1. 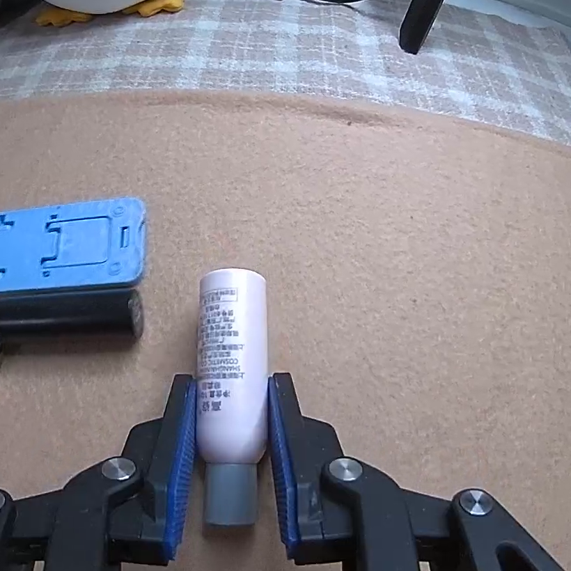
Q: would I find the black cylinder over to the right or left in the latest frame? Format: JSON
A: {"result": "left"}
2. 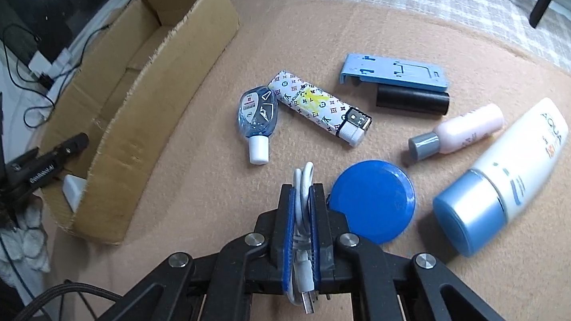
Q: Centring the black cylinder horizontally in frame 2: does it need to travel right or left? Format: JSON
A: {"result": "left"}
